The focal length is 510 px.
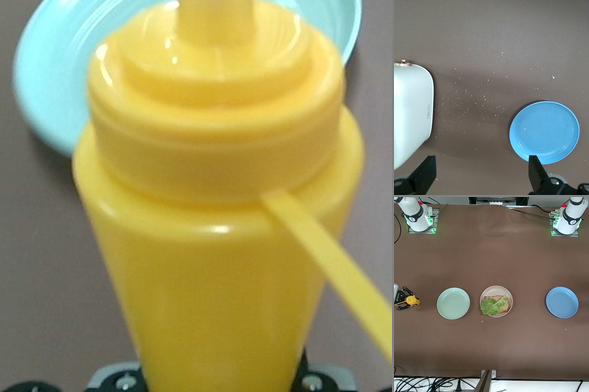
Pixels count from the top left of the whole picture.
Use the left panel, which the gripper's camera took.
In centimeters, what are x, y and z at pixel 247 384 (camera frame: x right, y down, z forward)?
(1.0, 3.6, 10.0)

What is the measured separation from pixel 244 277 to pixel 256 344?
0.02 meters

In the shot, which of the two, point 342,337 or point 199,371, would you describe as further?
point 342,337

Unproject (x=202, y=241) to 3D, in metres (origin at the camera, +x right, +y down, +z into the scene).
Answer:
(0.001, 0.007, 0.077)

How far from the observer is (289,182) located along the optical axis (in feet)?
0.25

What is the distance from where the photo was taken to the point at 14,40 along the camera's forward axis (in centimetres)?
36.0

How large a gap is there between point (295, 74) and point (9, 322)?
0.719ft

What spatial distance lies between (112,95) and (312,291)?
0.05 metres

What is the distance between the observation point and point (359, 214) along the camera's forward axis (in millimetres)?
229

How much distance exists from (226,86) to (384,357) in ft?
0.54

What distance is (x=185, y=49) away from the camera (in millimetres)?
73

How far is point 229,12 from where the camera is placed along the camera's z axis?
71mm

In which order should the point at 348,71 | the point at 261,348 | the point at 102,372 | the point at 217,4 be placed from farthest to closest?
the point at 348,71 → the point at 102,372 → the point at 261,348 → the point at 217,4

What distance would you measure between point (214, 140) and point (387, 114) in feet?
0.68

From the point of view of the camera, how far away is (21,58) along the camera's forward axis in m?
0.30

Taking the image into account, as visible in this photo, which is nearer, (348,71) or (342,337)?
(342,337)

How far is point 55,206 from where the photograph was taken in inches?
10.99

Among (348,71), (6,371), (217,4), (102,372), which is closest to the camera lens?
(217,4)

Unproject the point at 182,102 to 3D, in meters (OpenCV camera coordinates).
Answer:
(-0.002, -0.013, 0.072)

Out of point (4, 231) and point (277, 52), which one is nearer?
point (277, 52)

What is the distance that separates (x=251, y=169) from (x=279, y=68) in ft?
0.05

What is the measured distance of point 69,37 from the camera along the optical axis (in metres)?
0.33

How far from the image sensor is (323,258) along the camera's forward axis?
76 mm
